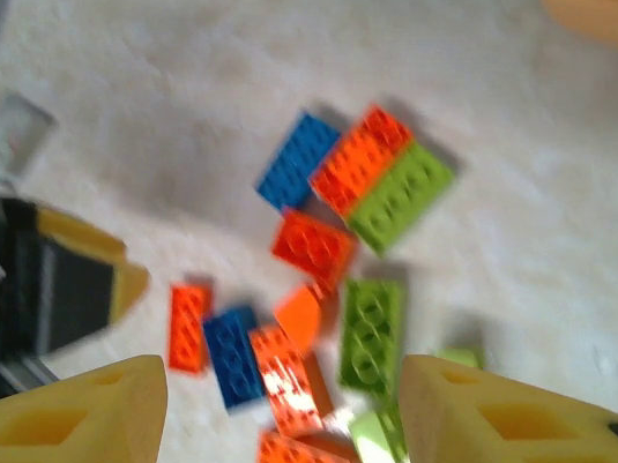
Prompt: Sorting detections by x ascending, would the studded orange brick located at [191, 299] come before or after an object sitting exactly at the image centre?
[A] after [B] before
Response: [B]

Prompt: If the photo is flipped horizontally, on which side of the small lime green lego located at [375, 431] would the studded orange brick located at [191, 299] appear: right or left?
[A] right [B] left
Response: [A]

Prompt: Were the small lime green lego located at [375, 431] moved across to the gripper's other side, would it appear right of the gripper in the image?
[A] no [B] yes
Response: [A]

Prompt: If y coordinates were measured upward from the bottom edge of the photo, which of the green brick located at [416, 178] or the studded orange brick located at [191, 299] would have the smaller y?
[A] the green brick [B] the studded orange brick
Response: [B]

